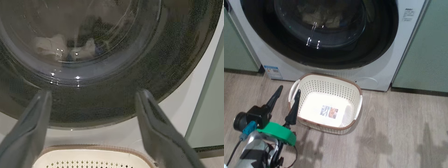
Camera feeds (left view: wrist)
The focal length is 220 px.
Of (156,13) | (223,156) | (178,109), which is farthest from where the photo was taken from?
(223,156)

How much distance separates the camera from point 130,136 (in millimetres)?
591

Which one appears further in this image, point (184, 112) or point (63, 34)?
point (184, 112)

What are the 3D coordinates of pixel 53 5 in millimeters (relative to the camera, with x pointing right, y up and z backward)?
(-108, 146, -385)

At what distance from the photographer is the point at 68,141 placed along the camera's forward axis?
55.5 cm

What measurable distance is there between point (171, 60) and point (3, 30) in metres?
0.318

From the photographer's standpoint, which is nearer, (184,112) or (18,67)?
(18,67)

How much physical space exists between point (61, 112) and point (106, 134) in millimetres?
165

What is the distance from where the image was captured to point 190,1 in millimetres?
360

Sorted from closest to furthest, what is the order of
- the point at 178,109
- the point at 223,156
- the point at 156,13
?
1. the point at 156,13
2. the point at 178,109
3. the point at 223,156

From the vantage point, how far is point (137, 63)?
43.6 cm

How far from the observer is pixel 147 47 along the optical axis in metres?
0.425

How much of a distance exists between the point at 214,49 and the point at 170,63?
12.8 cm

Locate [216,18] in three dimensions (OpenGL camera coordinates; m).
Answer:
(0.171, 0.107, -0.362)

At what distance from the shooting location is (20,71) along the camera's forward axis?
0.404 m

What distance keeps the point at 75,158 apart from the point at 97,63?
0.847 ft

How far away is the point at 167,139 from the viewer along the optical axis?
7.5 centimetres

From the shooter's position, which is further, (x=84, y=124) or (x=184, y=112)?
(x=184, y=112)

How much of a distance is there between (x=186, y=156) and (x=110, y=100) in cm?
39.0

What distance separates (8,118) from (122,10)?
34.2 cm

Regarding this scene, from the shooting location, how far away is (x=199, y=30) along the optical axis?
38.1 cm

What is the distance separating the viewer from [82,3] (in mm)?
392

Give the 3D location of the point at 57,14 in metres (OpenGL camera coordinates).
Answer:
(-0.104, 0.131, -0.397)
